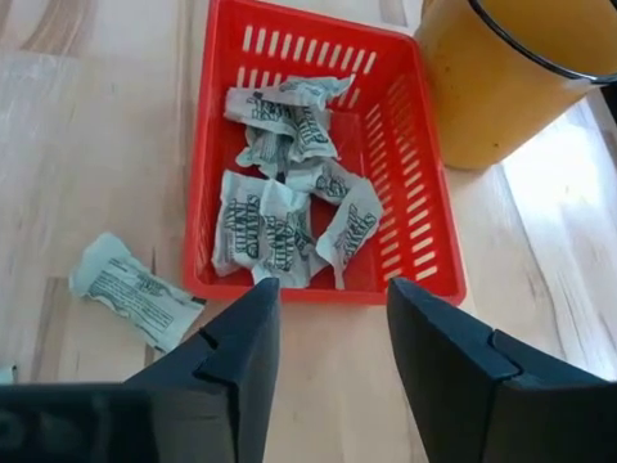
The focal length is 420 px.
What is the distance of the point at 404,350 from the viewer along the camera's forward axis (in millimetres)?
93

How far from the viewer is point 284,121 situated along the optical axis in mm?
225

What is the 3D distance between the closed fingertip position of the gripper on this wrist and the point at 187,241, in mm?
67

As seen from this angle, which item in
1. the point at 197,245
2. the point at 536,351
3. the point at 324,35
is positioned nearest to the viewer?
the point at 536,351

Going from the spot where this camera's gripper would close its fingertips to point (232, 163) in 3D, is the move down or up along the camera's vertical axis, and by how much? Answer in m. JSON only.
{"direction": "up", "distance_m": 0.054}

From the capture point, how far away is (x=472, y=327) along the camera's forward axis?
0.077 metres

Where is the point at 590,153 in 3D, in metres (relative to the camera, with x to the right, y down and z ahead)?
(0.219, -0.061, 0.326)

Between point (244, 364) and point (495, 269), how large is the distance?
0.736 feet

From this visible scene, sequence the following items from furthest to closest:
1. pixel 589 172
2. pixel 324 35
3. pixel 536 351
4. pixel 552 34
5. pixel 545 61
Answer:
pixel 589 172 > pixel 552 34 > pixel 324 35 > pixel 545 61 > pixel 536 351

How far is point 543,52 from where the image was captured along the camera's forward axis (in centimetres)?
26.3

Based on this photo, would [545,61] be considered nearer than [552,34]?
Yes

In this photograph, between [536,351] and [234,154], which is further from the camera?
[234,154]

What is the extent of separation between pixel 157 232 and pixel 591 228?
0.285 meters

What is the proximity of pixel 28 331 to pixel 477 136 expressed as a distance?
24.6 centimetres

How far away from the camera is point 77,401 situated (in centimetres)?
3.5

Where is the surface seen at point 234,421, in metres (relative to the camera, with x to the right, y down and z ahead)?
(-0.011, 0.028, 0.062)

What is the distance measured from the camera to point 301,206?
0.204 meters

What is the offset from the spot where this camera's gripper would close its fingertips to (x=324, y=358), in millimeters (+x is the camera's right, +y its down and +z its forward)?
(-1, 43, 93)

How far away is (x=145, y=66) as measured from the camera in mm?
240

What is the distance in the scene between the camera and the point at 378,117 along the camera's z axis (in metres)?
0.250

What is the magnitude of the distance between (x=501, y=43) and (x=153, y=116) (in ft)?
0.589

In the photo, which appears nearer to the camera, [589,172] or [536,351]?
[536,351]

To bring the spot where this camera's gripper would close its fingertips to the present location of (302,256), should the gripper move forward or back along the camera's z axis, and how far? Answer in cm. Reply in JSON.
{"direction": "forward", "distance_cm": 9.5}

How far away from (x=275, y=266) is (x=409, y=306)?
0.113m

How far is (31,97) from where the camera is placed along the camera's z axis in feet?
0.697

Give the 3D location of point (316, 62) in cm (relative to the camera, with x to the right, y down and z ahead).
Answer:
(0.4, -9.5, 23.4)

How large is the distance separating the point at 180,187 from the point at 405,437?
165 mm
